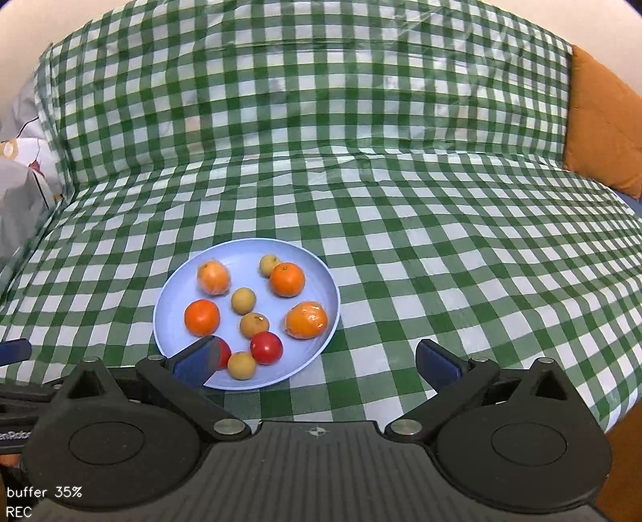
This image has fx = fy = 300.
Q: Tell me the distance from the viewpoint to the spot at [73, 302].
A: ~0.321 m
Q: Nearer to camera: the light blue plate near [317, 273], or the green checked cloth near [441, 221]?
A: The light blue plate
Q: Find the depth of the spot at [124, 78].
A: ~0.446 m
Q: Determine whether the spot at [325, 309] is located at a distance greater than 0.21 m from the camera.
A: Yes
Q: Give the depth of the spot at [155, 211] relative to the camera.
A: ~0.467 m
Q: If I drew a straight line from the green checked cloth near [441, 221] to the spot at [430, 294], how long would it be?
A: ~0.151 m
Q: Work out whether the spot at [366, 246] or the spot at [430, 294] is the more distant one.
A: The spot at [366, 246]
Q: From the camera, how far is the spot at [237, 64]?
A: ~0.494 m
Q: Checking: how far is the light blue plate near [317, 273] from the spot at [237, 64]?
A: ~0.477 m
